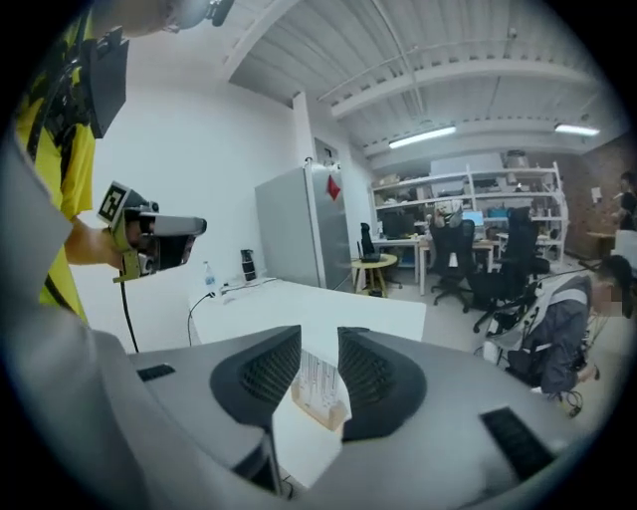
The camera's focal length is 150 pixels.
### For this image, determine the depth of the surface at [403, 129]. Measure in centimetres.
231.6 cm.

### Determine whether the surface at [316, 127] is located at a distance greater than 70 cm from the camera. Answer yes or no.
Yes.

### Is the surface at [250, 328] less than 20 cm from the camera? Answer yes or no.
No.

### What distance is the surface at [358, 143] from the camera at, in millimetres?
2945 mm.

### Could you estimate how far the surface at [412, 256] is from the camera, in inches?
122.0 in.

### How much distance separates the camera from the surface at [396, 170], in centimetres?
359.1 cm.

